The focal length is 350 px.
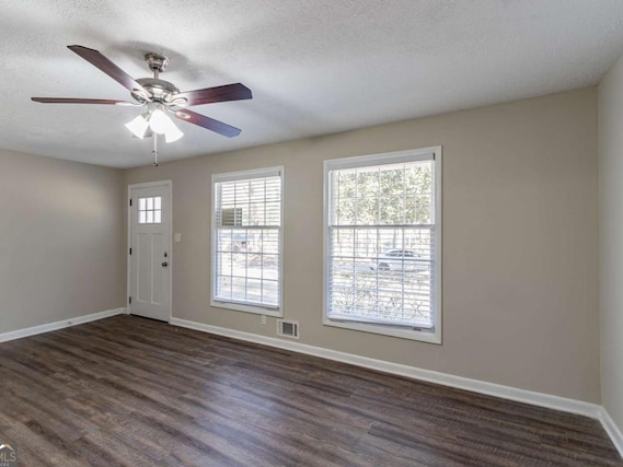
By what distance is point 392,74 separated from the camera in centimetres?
233

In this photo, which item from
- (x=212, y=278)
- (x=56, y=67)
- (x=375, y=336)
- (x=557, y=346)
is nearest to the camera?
(x=56, y=67)

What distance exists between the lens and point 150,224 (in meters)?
5.24

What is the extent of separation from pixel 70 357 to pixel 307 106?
140 inches

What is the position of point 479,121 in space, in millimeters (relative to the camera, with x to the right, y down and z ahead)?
(1398, -936, 2964)

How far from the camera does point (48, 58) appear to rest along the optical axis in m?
1.99

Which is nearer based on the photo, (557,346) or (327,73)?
(327,73)

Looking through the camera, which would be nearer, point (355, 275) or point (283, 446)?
point (283, 446)

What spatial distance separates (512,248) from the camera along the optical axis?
112 inches

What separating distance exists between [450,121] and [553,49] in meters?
1.04

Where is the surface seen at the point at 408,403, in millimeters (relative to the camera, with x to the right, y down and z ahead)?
(764, 1339, 2768)

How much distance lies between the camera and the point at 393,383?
3.12 m

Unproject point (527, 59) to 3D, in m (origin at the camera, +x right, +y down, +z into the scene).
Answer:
(1.31, -1.06, 2.16)

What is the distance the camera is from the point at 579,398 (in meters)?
2.64

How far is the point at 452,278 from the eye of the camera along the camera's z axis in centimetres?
307

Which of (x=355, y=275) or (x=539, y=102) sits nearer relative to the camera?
(x=539, y=102)

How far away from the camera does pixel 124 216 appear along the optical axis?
5.54m

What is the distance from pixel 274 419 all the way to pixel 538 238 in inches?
95.3

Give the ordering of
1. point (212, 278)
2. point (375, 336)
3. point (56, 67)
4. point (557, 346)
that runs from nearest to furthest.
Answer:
point (56, 67), point (557, 346), point (375, 336), point (212, 278)

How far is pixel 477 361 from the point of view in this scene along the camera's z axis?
9.74ft

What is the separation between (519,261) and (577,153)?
0.89 m

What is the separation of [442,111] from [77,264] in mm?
5136

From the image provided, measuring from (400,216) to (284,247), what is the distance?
138 cm
